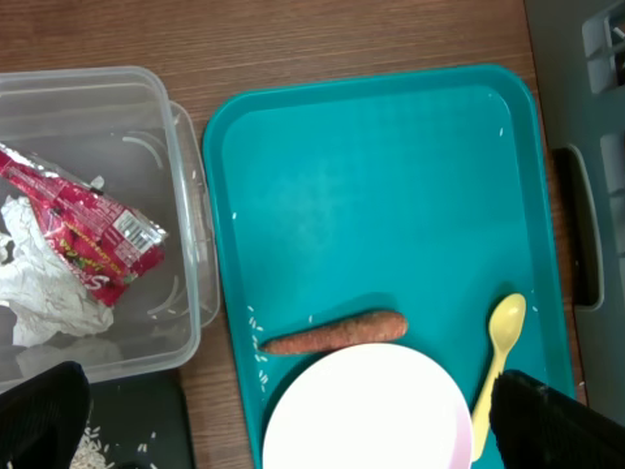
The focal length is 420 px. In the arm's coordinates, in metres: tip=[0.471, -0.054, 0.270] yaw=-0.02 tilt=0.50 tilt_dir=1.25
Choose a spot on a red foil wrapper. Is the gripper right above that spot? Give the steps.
Red foil wrapper: pixel (100, 235)
Going straight down, the gripper lands at: (242, 280)
Offset right in the image ≈ -0.108 m
Offset up in the image ≈ 0.038 m
Image right, in the arm's axes = (cos(yaw), sin(yaw)) = (cos(-0.02), sin(-0.02)) = (1.000, -0.020)
Image up, in the arm's axes = (-sin(yaw), cos(yaw)) = (0.020, 1.000)
Move = offset right × image right + offset up × image up = -0.108 × (1.000, -0.020) + 0.038 × (0.020, 1.000) = (-0.107, 0.040) m
Target = tip + move = (0.471, -0.054) + (-0.107, 0.040) = (0.364, -0.014) m
Distance to move = √((-0.107)² + 0.040²) = 0.114 m
Lined up (within 0.02 m)? 0.114 ≥ 0.02, so no
